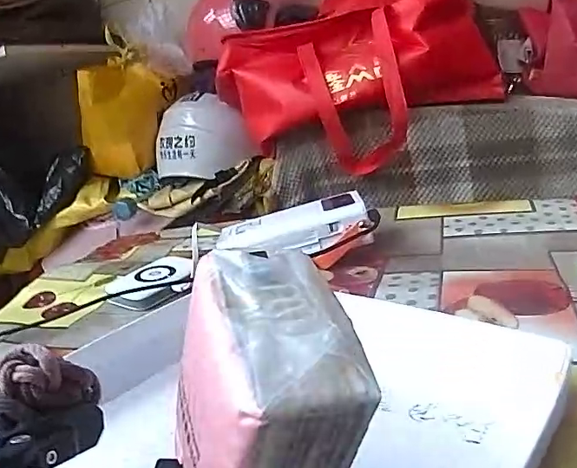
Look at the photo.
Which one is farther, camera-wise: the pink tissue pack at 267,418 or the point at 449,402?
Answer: The point at 449,402
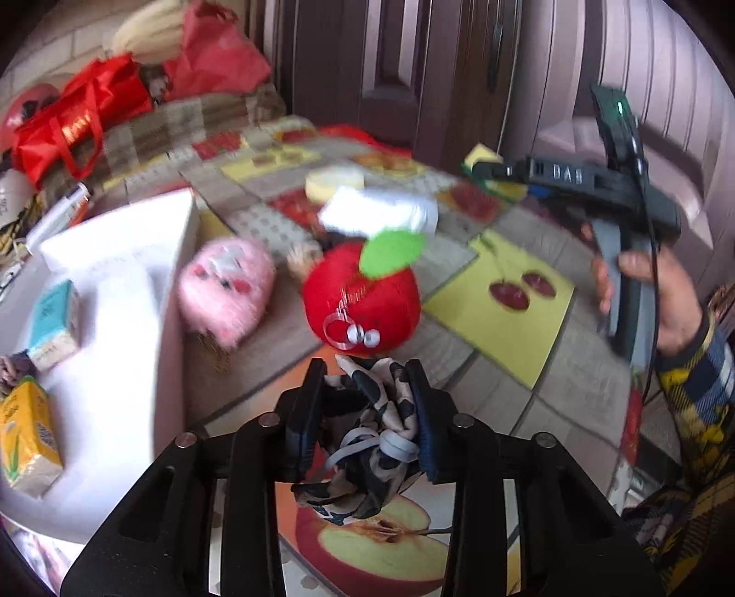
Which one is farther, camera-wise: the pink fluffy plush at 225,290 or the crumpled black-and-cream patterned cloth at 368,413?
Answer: The pink fluffy plush
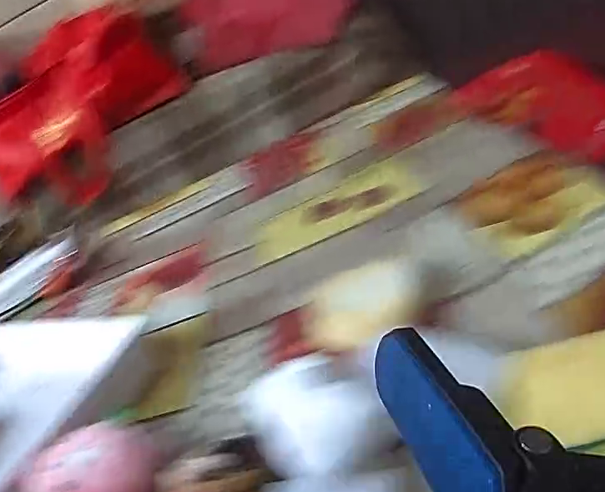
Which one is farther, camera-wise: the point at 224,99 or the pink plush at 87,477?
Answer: The point at 224,99
